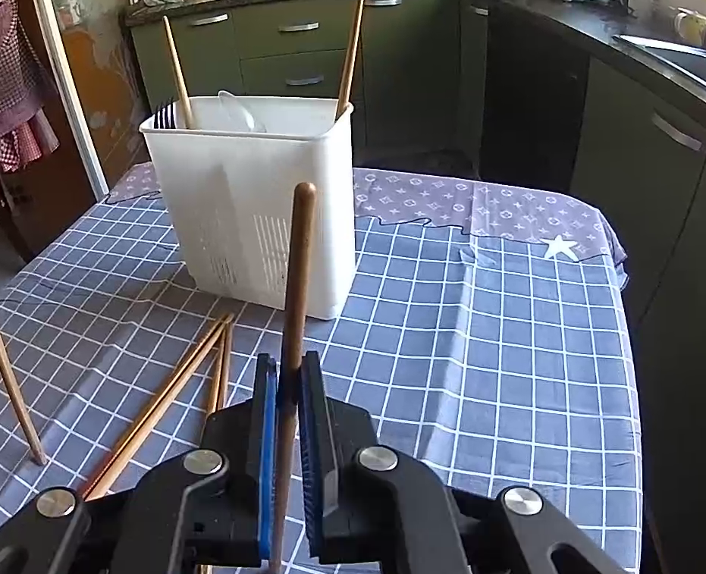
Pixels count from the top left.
From point 291,545, how far is point 30,272, in centimeters? Answer: 40.2 cm
What's the length of the vector from point 209,230 to point 463,40, in centimeters? Answer: 164.3 cm
Need depth of point 427,416 from the camera. Answer in centimeters. Answer: 29.6 cm
Guess how far point 209,230 is from the lens. Answer in centimeters. Answer: 33.4 cm
